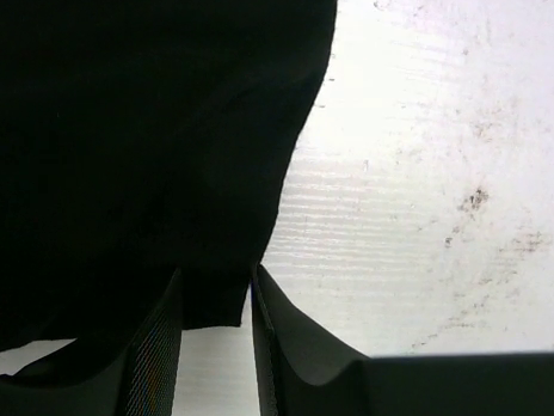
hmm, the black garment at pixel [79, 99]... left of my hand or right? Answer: left
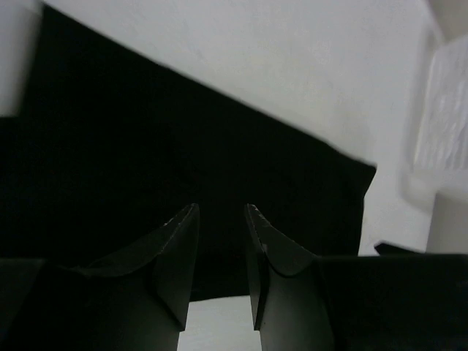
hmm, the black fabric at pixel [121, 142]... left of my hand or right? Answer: left
